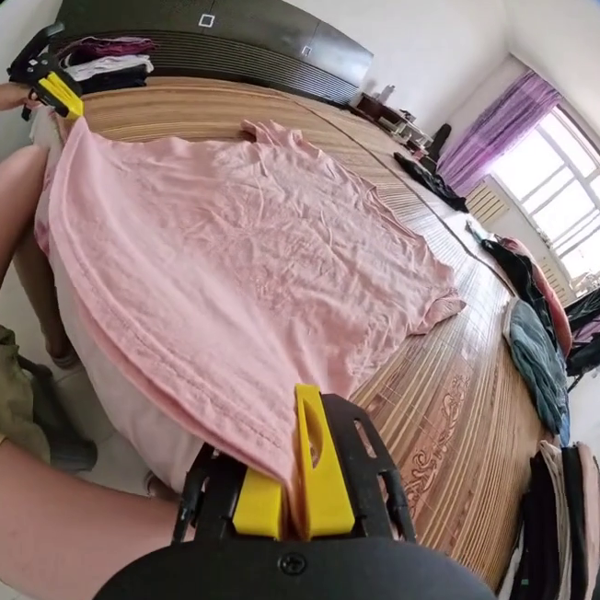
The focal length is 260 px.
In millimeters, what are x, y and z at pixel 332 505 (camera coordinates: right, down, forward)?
(9, 53, 53)

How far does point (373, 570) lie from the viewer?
3.1 centimetres

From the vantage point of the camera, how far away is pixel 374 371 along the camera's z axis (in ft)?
1.15

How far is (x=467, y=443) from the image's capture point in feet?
1.02

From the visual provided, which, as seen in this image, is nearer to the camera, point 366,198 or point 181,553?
point 181,553

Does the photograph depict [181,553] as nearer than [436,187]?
Yes

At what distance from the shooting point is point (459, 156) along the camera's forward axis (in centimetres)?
355.7

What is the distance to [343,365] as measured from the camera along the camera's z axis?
0.33 meters

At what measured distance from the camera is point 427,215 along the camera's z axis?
3.094 ft

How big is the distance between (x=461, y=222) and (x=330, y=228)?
114.9 centimetres

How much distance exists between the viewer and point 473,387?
1.323ft

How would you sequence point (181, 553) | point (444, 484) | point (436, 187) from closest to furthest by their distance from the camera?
point (181, 553) < point (444, 484) < point (436, 187)

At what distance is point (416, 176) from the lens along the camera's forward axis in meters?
1.27

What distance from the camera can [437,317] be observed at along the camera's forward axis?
50.5cm

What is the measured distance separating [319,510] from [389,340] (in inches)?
14.73

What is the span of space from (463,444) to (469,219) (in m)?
1.61

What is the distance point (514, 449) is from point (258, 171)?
786 mm

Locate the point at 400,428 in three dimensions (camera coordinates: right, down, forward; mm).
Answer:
(132, 158, 289)

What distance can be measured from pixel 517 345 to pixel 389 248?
1.577 ft

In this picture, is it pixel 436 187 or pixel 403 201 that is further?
pixel 436 187

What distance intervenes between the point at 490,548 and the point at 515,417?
1.090ft

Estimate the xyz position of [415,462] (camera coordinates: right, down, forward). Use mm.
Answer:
(146, 192, 257)

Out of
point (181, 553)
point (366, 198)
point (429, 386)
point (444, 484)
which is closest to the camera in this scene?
point (181, 553)
